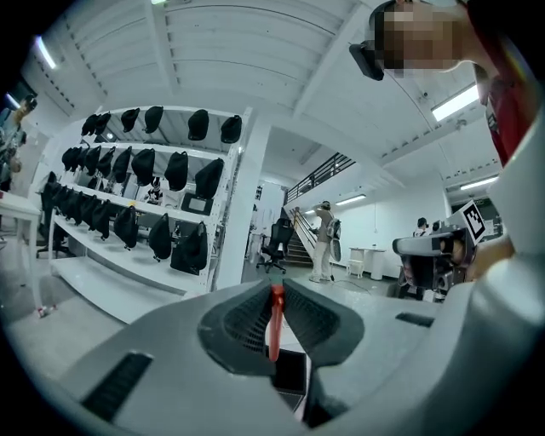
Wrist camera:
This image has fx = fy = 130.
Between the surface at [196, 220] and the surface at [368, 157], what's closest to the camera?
the surface at [196, 220]

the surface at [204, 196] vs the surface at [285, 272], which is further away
the surface at [285, 272]

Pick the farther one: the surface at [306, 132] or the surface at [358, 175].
the surface at [358, 175]

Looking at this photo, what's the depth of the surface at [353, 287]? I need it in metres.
2.08 metres

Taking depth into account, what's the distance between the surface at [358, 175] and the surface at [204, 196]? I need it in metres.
3.42 metres

